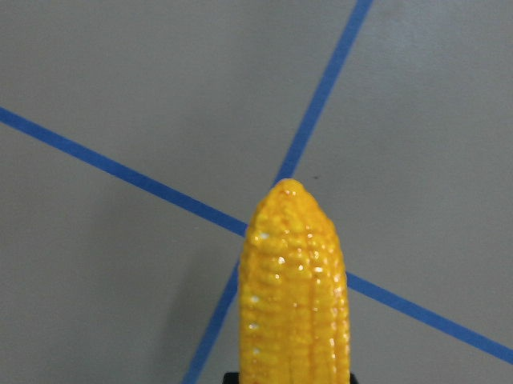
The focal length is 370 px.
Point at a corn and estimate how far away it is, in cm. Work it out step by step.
Position in the image: (292, 286)
Endpoints: (239, 281), (345, 281)
Size in pixels = 345 - 239 = 106 px
Actual size ≈ 3.9 cm
Depth = focal length * actual size / size in pixels = 370 * 3.9 / 106 = 13.6 cm
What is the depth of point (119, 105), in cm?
26.8
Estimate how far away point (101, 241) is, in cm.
27.3
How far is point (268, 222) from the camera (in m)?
0.136
